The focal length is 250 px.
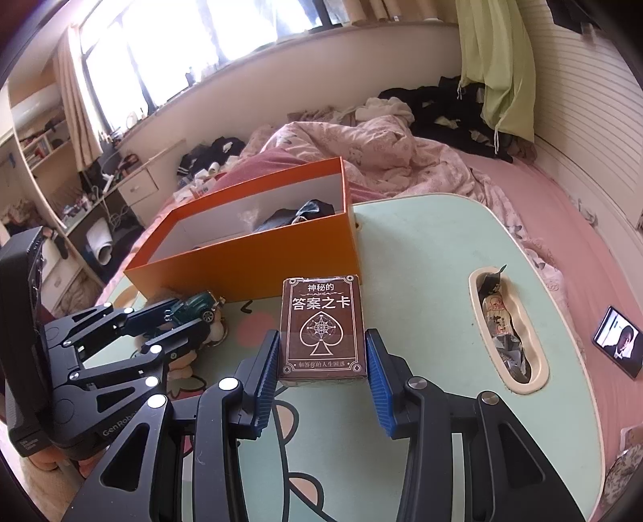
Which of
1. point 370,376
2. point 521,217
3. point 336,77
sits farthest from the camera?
point 336,77

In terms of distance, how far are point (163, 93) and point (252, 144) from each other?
959mm

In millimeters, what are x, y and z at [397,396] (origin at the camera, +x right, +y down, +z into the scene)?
(26, 40, 69)

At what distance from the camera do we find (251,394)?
0.234 feet

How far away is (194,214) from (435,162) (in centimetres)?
63.6

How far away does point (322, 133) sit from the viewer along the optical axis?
23.77 inches

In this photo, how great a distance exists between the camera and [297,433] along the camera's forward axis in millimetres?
128

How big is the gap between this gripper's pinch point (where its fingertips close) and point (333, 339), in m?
0.024

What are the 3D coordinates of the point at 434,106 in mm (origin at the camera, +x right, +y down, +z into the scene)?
(520, -733, 832)

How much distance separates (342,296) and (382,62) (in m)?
1.283

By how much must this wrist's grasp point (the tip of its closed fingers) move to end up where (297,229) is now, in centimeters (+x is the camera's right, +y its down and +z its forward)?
(-1.4, -6.5, 3.8)

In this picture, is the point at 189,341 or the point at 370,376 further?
the point at 189,341

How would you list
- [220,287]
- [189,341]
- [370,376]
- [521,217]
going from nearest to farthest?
1. [370,376]
2. [189,341]
3. [220,287]
4. [521,217]

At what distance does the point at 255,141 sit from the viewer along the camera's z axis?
1113 mm

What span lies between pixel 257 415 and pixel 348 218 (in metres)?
0.129

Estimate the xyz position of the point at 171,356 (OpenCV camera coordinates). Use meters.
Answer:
(-0.083, 0.049, 0.118)

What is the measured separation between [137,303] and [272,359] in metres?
0.317

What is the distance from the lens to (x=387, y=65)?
85.1cm

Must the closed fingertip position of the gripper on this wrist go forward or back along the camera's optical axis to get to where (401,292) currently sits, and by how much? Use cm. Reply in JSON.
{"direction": "forward", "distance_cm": 5.6}

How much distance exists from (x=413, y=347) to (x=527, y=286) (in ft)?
0.369

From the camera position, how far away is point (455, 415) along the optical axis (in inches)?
2.37

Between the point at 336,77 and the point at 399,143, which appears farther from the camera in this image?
the point at 336,77

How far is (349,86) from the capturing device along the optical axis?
0.977 meters

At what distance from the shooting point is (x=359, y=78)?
0.934 meters

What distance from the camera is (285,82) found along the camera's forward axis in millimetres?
1009

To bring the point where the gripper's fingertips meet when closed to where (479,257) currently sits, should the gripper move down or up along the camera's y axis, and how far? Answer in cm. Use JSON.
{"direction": "up", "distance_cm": 4.8}

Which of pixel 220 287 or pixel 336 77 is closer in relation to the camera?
pixel 220 287
